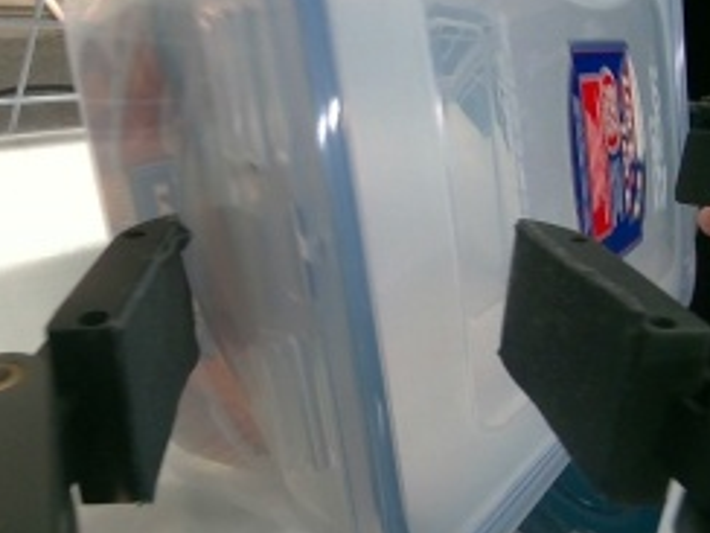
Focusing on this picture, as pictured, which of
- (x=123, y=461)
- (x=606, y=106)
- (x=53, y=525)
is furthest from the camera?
(x=606, y=106)

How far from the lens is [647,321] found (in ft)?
0.266

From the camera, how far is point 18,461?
0.192ft

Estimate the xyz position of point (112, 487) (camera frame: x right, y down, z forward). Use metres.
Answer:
(-0.032, 0.029, 0.079)

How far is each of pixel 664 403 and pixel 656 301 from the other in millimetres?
13

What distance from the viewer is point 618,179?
0.216m

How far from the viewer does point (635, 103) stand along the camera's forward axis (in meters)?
0.223

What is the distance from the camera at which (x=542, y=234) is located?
4.13 inches

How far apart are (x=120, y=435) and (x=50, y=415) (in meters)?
0.013

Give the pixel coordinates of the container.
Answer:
(333, 225)

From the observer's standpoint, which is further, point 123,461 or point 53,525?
point 123,461

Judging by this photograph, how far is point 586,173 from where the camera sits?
0.202m

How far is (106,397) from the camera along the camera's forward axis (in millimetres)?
76

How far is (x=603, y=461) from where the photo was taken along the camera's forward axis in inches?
3.46

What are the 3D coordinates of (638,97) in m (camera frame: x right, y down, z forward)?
(0.096, -0.057, 0.224)

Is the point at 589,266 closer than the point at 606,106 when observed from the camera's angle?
Yes
